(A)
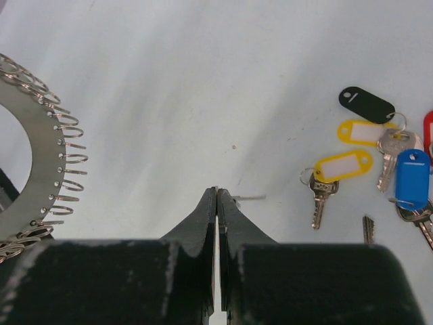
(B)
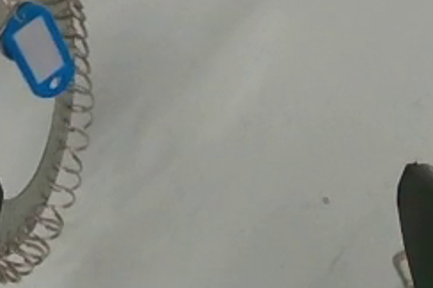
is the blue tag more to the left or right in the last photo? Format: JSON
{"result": "left"}
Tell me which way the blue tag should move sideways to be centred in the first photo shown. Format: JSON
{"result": "left"}
